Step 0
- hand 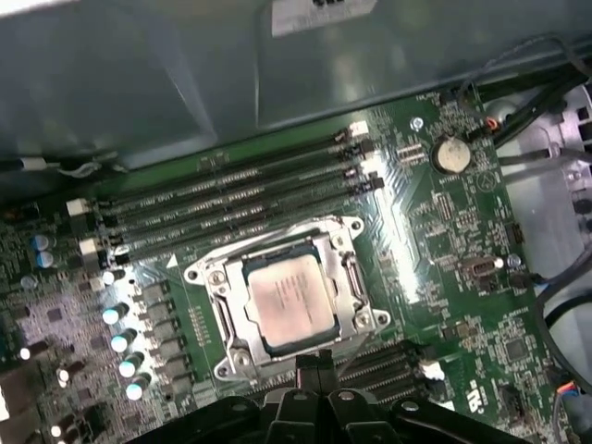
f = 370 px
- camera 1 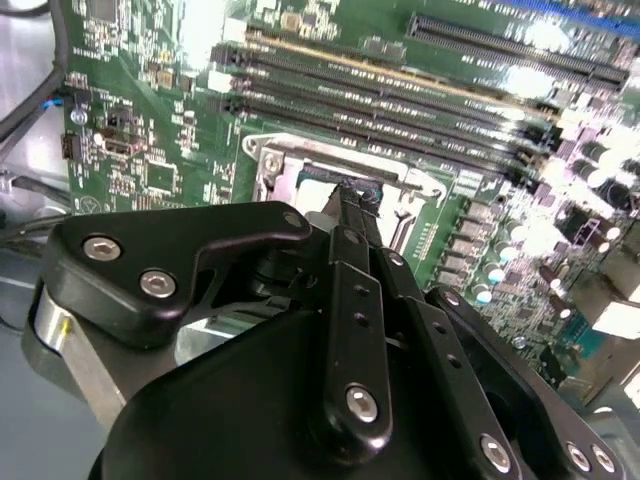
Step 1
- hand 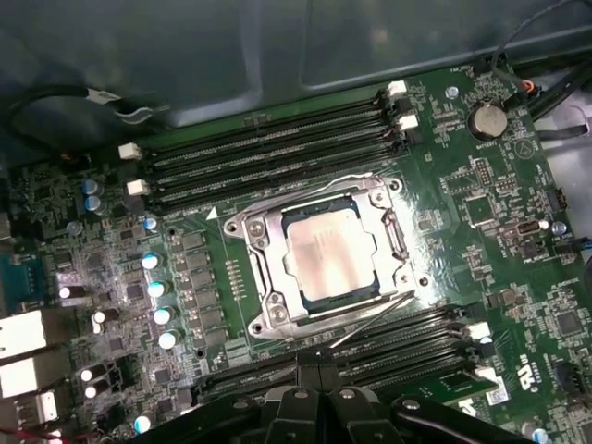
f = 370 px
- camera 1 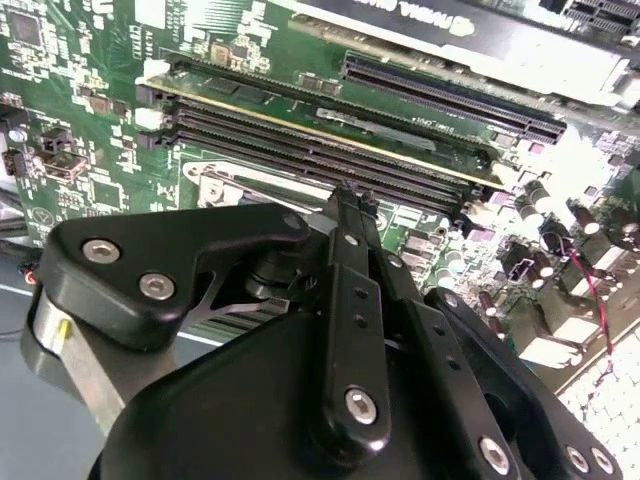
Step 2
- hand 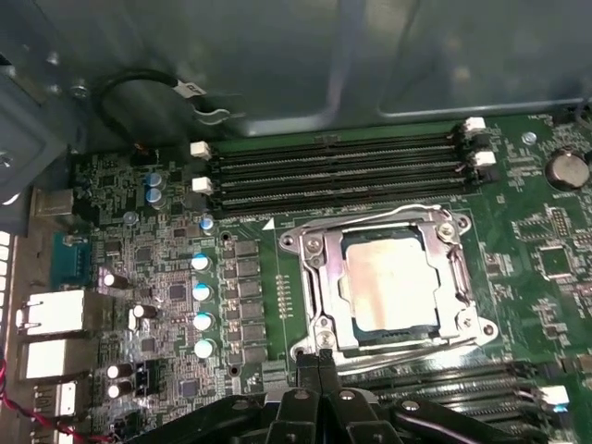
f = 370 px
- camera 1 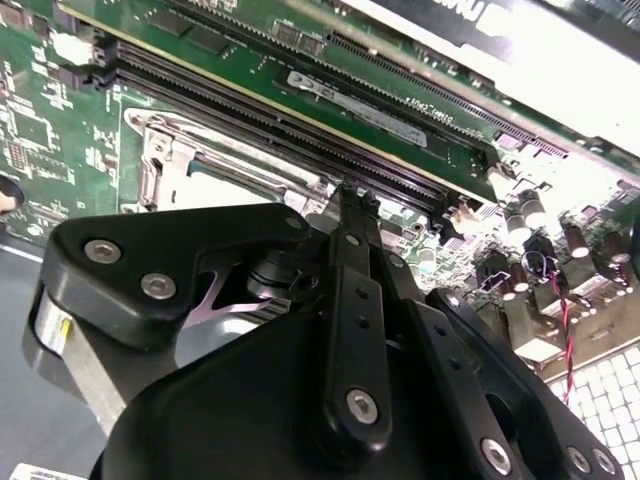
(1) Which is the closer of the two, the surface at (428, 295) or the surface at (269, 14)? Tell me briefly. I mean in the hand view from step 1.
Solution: That's the surface at (269, 14).
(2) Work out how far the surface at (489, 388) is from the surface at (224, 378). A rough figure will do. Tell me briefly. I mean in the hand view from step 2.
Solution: They're about 13 centimetres apart.
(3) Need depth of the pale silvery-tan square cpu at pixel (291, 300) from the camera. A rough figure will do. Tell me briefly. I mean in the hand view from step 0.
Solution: That's 20 centimetres.
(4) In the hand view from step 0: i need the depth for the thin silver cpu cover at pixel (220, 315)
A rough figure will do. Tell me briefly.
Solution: Close to 20 centimetres.
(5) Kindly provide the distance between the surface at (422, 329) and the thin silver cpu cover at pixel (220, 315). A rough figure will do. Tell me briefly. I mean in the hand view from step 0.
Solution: Around 12 centimetres.
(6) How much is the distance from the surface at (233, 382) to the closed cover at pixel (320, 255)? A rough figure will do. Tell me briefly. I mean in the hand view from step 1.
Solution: I'd say 8 centimetres.
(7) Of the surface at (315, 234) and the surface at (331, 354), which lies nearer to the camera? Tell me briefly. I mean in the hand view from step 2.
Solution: The surface at (331, 354), by the look of it.
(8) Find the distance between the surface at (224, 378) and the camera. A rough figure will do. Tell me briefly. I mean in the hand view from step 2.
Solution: That's 17 centimetres.
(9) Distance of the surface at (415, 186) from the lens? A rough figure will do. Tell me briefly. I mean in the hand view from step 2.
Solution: Approximately 20 centimetres.
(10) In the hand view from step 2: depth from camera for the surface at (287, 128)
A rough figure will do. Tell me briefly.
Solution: It's 21 centimetres away.
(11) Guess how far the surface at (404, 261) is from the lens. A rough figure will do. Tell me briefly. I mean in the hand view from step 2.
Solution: Somewhere near 18 centimetres.
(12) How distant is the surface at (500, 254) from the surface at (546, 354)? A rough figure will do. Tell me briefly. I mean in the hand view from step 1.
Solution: My estimate is 6 centimetres.
